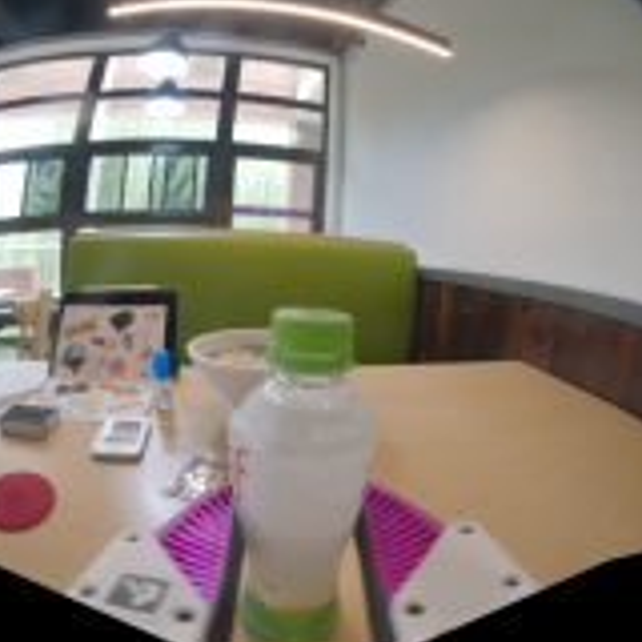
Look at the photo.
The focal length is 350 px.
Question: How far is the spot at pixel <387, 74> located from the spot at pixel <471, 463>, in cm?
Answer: Around 254.5 centimetres.

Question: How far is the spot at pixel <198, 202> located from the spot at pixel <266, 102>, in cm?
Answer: Around 116.0 centimetres.

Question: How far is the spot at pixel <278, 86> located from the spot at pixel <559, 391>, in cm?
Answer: Around 336.8 centimetres.

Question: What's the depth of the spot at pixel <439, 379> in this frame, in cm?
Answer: Around 66.0 centimetres.

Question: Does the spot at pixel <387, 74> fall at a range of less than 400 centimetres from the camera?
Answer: Yes.

